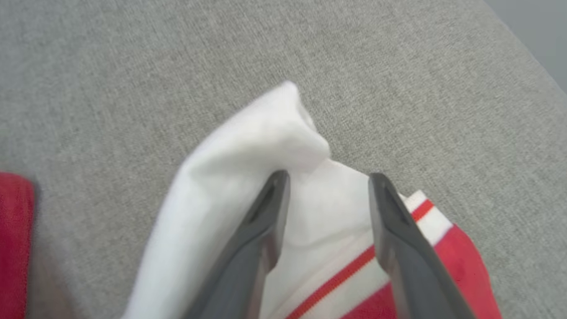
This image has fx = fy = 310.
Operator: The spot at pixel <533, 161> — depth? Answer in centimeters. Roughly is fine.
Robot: 12 cm
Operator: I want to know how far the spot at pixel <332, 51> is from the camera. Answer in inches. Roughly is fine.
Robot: 5 in
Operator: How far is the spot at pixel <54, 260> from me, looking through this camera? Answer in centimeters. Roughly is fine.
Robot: 11 cm
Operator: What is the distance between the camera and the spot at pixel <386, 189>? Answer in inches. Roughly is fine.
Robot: 4 in
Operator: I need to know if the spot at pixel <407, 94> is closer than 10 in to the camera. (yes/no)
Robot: Yes
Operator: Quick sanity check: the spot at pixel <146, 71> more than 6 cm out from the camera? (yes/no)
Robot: Yes
